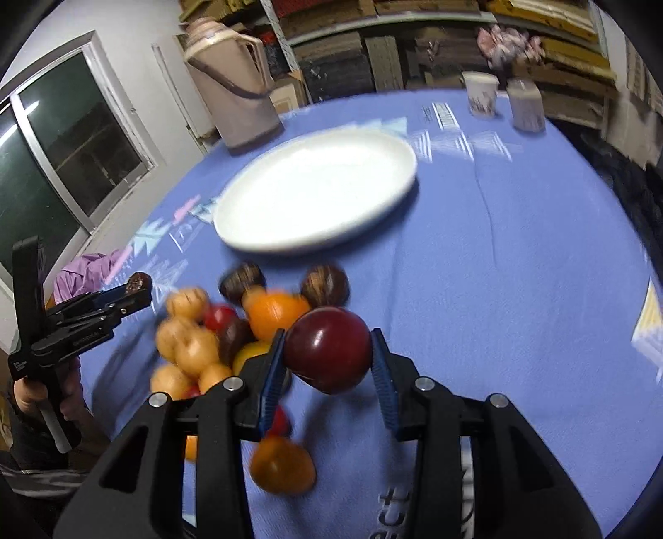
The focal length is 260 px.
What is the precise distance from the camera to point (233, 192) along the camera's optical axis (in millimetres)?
334

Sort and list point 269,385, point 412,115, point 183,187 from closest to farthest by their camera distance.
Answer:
point 269,385
point 412,115
point 183,187

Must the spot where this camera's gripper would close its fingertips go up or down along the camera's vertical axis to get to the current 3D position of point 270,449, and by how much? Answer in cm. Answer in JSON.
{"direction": "down", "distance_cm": 5.9}

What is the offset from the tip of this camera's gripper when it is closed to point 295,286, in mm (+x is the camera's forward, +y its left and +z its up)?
(99, 30, 24)

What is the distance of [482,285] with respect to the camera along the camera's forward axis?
0.171m

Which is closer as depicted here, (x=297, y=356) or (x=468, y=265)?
(x=297, y=356)

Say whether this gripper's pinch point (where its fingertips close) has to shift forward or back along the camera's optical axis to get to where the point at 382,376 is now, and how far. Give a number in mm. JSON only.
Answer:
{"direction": "back", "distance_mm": 41}

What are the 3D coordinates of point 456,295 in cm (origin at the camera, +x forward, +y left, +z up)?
(17.4, -9.6, -1.7)

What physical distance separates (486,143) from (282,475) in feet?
1.449

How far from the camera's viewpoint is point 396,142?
286 millimetres

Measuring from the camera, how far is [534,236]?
177 millimetres

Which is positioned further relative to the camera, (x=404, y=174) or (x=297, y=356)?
(x=404, y=174)

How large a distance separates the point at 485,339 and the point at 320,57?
1539 millimetres

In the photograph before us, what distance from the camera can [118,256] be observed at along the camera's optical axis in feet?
2.220

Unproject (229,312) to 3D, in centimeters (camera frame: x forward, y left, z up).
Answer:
(20.4, 8.4, -3.3)

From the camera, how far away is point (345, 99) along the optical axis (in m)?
0.602

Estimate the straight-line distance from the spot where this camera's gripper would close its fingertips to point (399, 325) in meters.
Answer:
0.067

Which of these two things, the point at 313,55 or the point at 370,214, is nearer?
the point at 370,214

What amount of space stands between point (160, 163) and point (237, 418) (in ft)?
5.459

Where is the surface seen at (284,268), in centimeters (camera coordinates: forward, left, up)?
(24.7, 4.2, 0.5)

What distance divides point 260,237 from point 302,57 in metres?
1.426

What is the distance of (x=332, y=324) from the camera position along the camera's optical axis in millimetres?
103

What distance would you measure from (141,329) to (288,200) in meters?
0.259

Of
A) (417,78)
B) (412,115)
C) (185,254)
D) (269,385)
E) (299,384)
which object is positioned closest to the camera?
(269,385)

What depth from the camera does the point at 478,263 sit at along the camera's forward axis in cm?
18.3

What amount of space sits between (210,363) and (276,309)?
6.6 cm

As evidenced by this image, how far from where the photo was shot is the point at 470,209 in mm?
221
